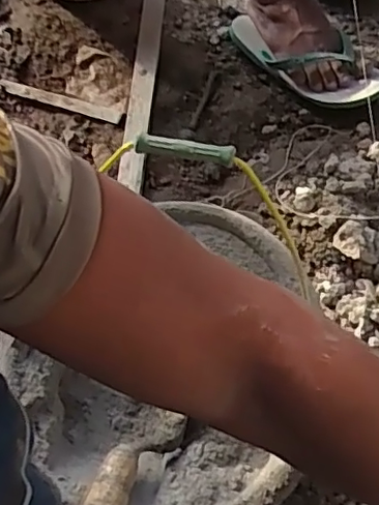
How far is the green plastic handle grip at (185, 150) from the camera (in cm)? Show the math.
Edge pixels: (135, 143), (234, 157)
Actual size ≈ 7.5 cm
Size in pixels = √((234 - 135)² + (157 - 143)²) = 100 px
Focal length ≈ 610 px
Distance from the camera = focal length × actual size / size in pixels = 610 × 7.5 / 100 = 45.8 cm
